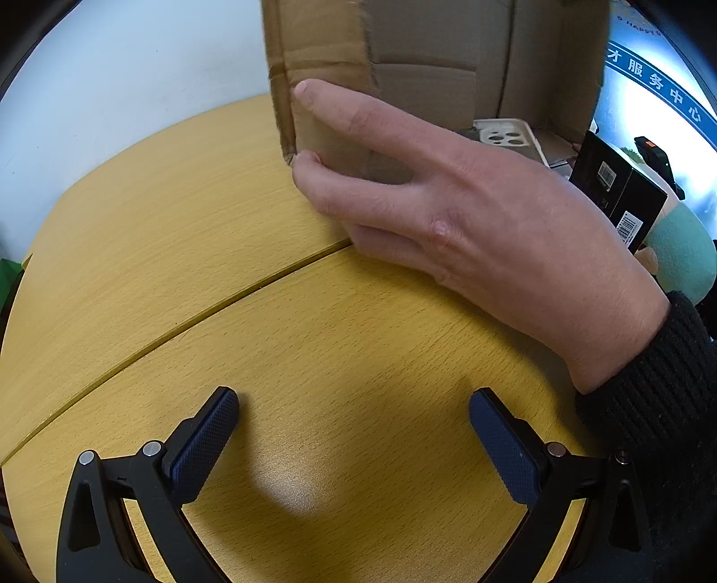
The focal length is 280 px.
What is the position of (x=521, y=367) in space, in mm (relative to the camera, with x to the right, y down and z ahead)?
(85, 30, 120)

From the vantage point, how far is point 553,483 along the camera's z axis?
0.150ft

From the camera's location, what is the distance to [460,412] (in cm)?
10.9

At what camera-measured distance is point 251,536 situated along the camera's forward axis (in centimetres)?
7.6

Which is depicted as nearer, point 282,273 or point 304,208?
point 282,273

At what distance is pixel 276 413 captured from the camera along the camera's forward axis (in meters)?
0.109

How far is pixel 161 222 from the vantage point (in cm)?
20.1

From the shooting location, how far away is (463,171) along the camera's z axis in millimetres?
78

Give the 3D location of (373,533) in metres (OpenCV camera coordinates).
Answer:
(0.007, 0.086, 0.080)

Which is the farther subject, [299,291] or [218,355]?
[299,291]

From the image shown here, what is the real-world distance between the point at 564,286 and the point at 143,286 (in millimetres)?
234

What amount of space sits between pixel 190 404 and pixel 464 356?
0.134 meters

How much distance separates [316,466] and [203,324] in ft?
0.314

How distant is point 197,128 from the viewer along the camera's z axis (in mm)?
435

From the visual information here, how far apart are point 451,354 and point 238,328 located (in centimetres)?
10.8

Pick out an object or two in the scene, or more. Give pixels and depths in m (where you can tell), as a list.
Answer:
- white phone case [507,137]
- black carton [619,197]
- yellow wooden table [157,233]: 0.190 m
- brown cardboard box [430,67]

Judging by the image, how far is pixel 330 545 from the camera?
7.6 cm

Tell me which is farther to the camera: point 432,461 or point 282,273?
point 282,273
